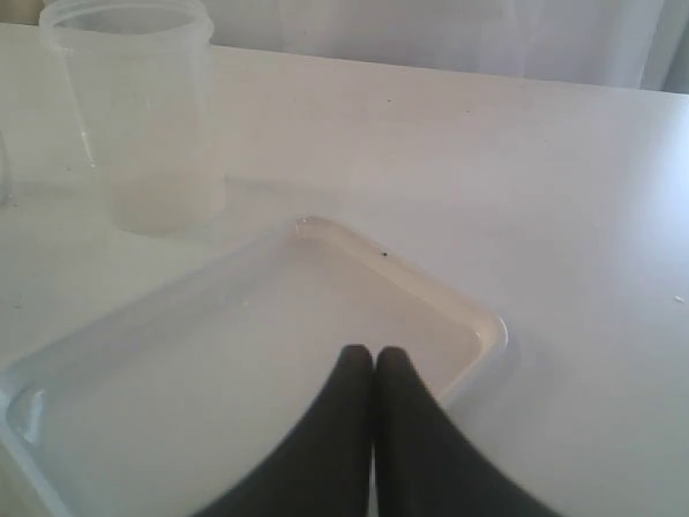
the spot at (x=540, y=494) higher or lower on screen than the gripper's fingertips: lower
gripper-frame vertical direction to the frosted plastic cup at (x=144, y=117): up
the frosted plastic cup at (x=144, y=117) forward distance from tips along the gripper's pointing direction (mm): 233
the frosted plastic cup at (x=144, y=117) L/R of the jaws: left
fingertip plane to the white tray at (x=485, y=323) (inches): 7
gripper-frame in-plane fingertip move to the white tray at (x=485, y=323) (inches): 3 right, 3 down
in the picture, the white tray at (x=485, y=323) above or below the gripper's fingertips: above
